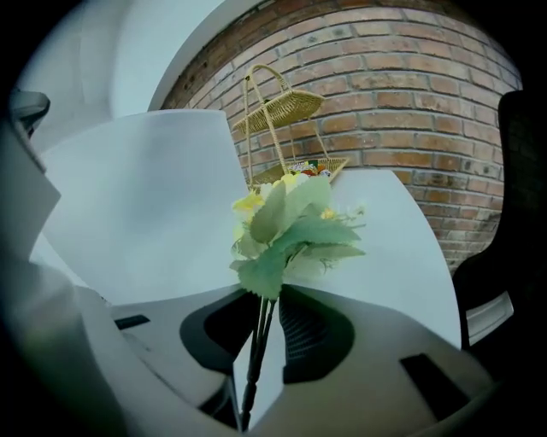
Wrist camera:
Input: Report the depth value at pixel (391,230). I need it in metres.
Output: 0.161 m
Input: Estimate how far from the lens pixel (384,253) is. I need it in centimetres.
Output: 14.2 cm
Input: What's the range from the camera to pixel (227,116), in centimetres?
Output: 45.9 cm
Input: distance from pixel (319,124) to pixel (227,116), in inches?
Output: 15.3 in
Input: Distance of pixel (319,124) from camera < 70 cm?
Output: Yep
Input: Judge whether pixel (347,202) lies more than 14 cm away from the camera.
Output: Yep
